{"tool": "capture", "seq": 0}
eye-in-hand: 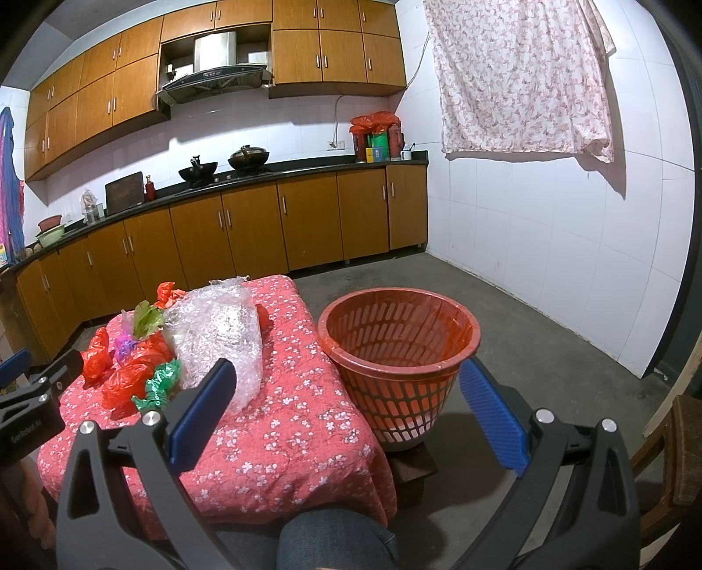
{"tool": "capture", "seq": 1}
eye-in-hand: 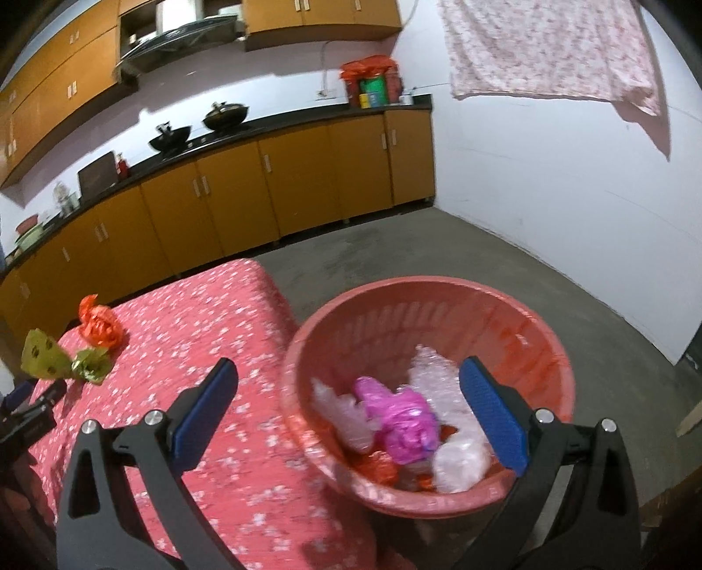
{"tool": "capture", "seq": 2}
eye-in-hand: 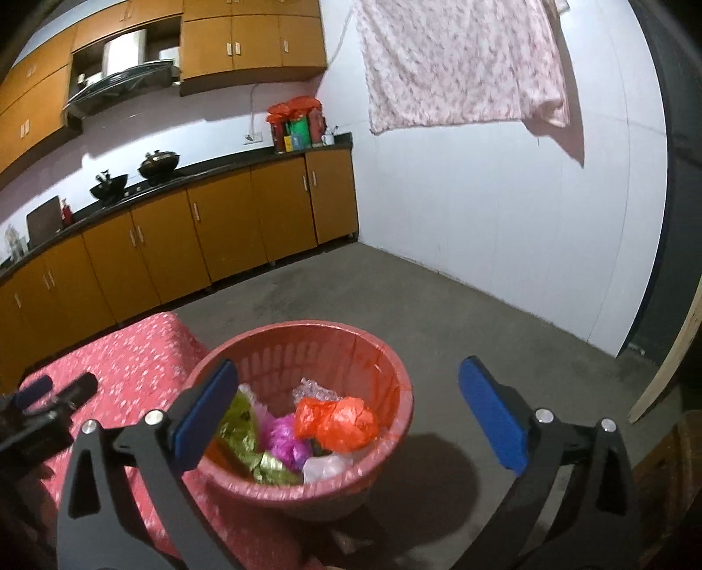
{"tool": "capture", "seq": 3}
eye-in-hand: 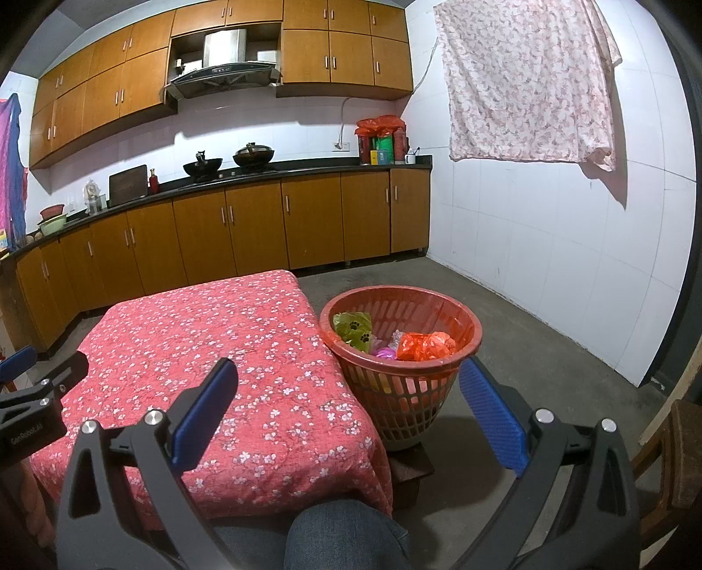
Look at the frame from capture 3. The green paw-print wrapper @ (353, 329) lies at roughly 44.0 cm from the camera.
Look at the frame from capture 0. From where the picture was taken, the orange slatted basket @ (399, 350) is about 60.8 cm away.
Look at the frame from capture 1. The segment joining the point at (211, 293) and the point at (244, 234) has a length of 128.2 cm.
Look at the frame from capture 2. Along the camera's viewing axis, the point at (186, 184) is 128.2 cm out.
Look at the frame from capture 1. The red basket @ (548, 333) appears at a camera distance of 23.2 cm.
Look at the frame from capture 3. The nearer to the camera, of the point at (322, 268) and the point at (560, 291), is the point at (560, 291).
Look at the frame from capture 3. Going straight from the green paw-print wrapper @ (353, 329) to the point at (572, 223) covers 127.9 cm.
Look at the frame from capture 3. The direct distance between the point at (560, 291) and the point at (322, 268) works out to 164.3 cm.
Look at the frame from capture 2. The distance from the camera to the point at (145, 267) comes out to 128.4 cm.
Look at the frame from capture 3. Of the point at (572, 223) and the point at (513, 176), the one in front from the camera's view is the point at (572, 223).
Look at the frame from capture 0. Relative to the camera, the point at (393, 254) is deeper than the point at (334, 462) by 199.3 cm.
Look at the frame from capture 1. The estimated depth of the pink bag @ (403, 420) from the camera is 24.7 cm.
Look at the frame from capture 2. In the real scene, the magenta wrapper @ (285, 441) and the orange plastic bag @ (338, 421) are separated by 9.2 cm, point to point.
